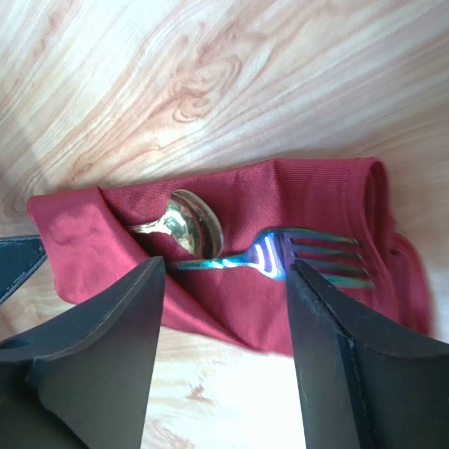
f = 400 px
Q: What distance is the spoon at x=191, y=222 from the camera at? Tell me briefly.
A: Its depth is about 7.0 in.
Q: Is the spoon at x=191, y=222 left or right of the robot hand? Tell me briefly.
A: Going by the photo, left.
